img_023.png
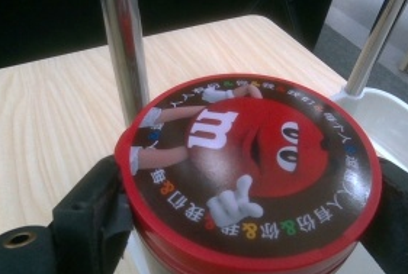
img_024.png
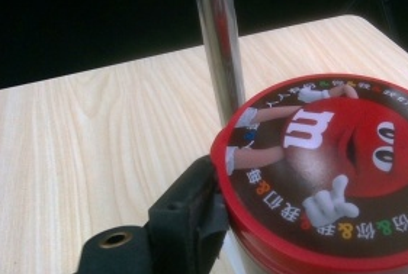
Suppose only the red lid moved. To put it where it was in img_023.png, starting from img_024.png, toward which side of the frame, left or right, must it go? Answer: Left
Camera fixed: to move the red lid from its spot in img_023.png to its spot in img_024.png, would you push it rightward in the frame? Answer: Yes
